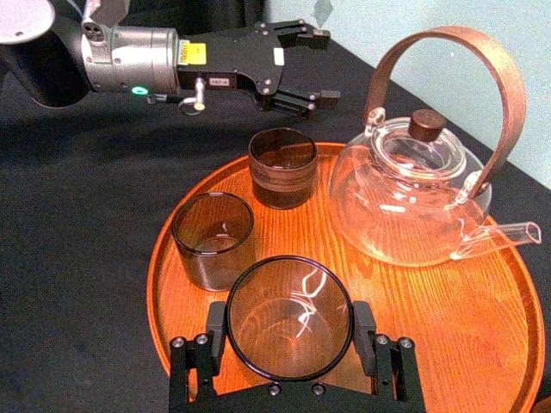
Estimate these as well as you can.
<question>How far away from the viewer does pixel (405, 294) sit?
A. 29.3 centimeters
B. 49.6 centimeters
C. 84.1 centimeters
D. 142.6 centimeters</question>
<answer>A</answer>
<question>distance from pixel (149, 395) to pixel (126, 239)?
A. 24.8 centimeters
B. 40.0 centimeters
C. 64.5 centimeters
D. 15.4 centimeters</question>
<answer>D</answer>
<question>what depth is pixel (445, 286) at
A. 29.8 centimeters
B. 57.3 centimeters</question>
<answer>A</answer>
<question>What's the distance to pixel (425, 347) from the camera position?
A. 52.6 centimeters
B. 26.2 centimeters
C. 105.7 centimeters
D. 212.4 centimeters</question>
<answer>B</answer>
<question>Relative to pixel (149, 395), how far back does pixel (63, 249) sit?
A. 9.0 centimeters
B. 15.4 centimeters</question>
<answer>A</answer>
